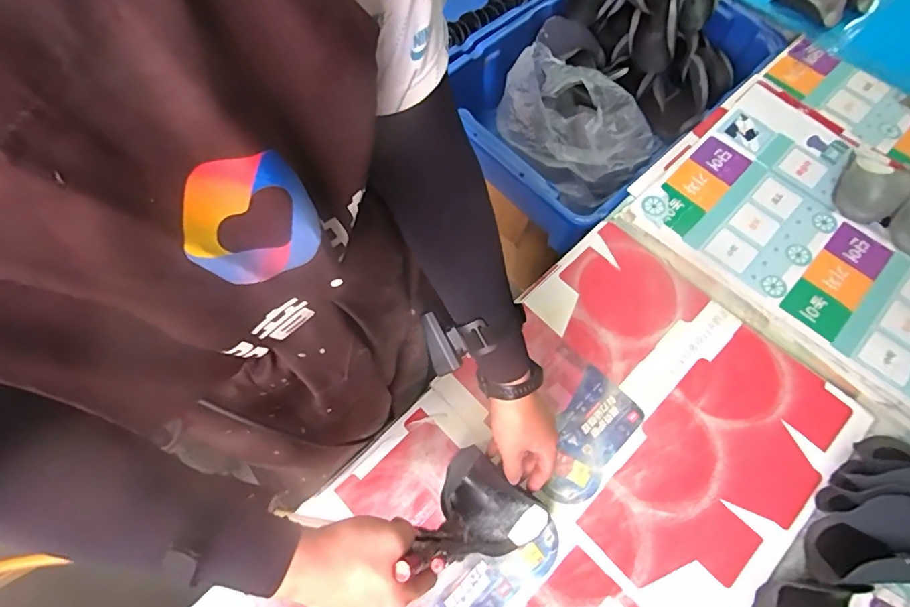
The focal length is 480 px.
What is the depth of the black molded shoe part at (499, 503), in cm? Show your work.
Edge pixels: (473, 445), (473, 553)
True size ≈ 13.6 cm
Size in pixels = 553 - 445 = 108 px
Distance = focal length · true size / size in pixels = 480 · 13.6 / 108 = 60.4 cm
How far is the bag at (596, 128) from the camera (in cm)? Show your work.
Edge pixels: (516, 60), (632, 177)
True size ≈ 32.4 cm
Size in pixels = √((632 - 516)² + (177 - 60)²) = 165 px
Distance = focal length · true size / size in pixels = 480 · 32.4 / 165 = 94.3 cm
